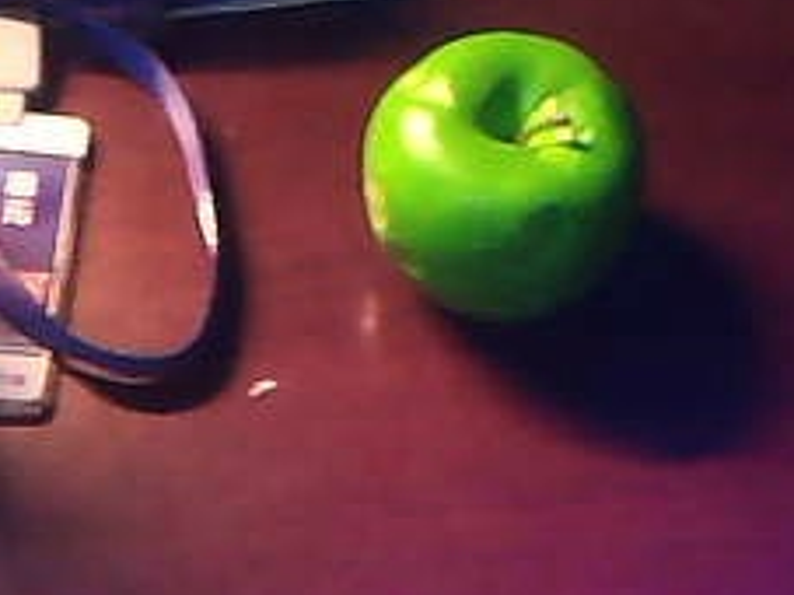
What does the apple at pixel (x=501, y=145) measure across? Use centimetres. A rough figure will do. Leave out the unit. 8
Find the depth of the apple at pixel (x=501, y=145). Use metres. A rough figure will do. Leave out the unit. 0.43
